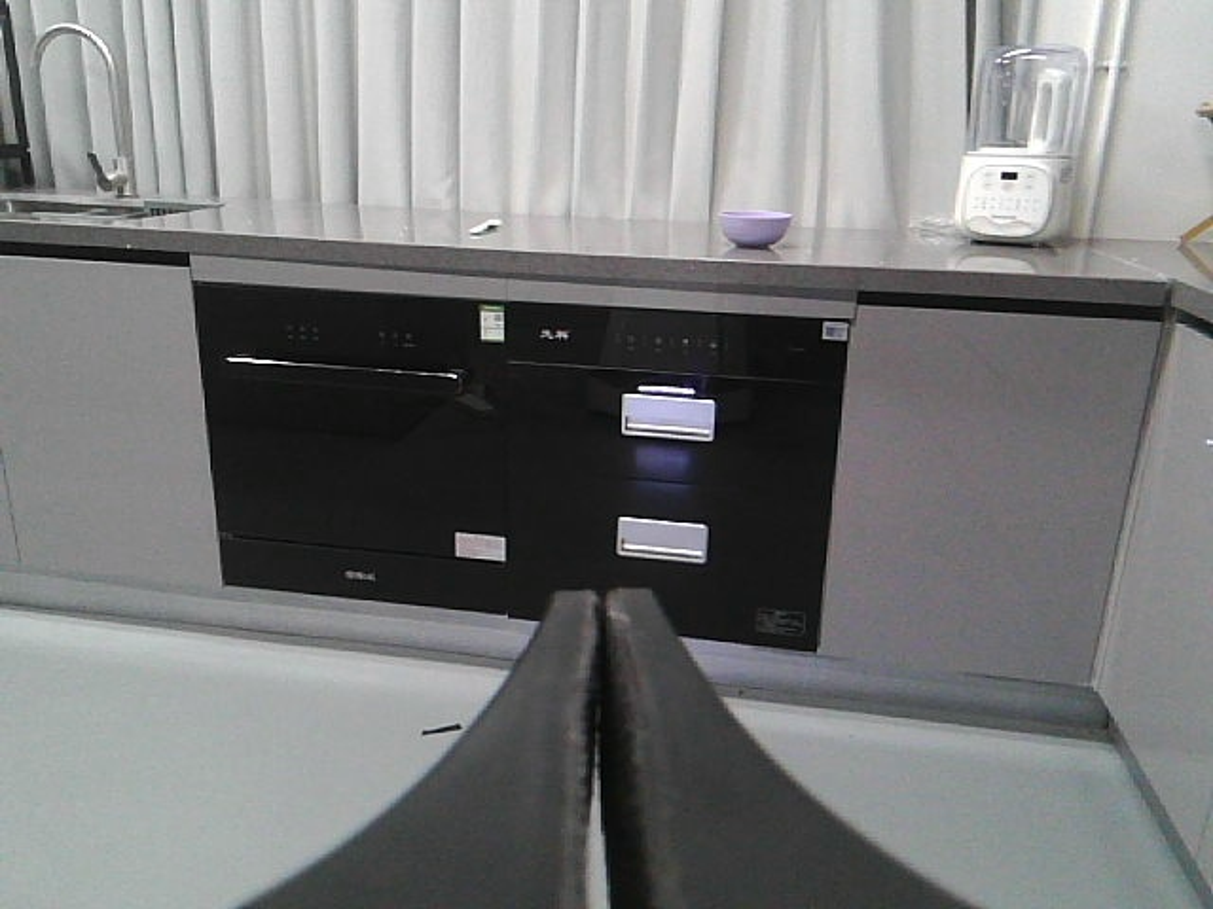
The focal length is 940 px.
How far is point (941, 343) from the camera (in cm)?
150.0
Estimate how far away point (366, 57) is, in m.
2.14
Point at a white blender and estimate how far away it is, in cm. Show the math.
Position in the image: (1030, 95)
Edge pixels: (1009, 241), (1033, 48)
Apparent span = √((1033 - 1009)² + (241 - 48)²) = 194 px
Physical span ≈ 36.5 cm
Depth = focal length · physical span / apparent span = 940 · 36.5 / 194 = 176.9 cm
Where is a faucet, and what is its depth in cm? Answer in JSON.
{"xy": [116, 180], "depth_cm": 216.6}
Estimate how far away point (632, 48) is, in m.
2.04
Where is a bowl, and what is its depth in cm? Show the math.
Position in the image: (751, 228)
Edge pixels: (723, 229), (787, 229)
Apparent span = 787 - 723 = 64 px
Physical span ≈ 11.1 cm
Depth = focal length · physical span / apparent span = 940 · 11.1 / 64 = 163.0 cm
